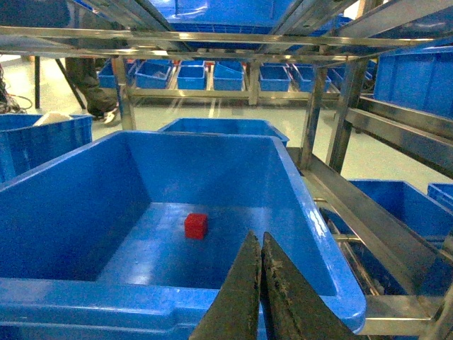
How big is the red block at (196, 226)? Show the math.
Real span ≈ 4.8 cm
Edges: (196, 213), (196, 239)
Span in pixels = 239 - 213 = 26 px
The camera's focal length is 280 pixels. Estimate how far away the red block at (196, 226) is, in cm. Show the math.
Depth = focal length × real span / span in pixels = 280 × 4.8 / 26 = 51.7 cm
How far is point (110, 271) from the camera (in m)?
0.441
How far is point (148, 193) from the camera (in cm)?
66.0
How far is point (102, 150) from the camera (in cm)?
52.1
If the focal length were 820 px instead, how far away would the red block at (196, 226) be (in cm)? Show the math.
Depth = focal length × real span / span in pixels = 820 × 4.8 / 26 = 151.4 cm
